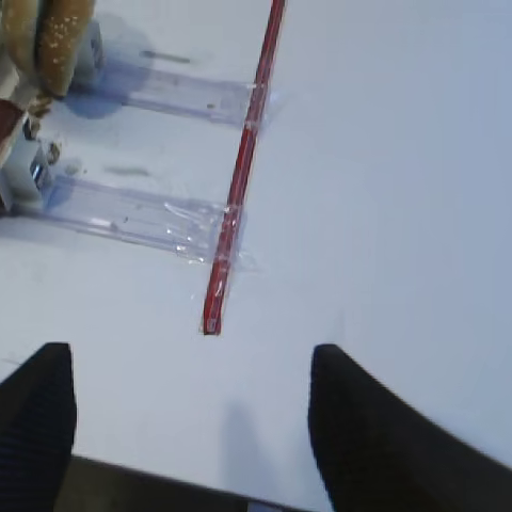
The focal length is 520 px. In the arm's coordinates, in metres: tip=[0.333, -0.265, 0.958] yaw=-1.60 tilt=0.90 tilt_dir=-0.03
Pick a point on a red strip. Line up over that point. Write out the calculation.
Red strip: at (217, 287)
Where the gripper would land: (189, 469)
Error right in the image ≈ 0.016 m
Error up in the image ≈ 0.099 m
Image right, in the arm's axes = (cos(yaw), sin(yaw)) = (cos(-1.60), sin(-1.60)) = (-0.029, -1.000)
Image up, in the arm's axes = (-sin(yaw), cos(yaw)) = (1.000, -0.029)
Move = error right × image right + error up × image up = 0.016 × (-0.029, -1.000) + 0.099 × (1.000, -0.029) = (0.099, -0.019) m
New position = tip + move = (0.333, -0.265) + (0.099, -0.019) = (0.432, -0.284) m
Distance to move = √(0.099² + (-0.019)²) = 0.101 m
Lined up already (within 0.02 m)? 0.101 ≥ 0.02, so no
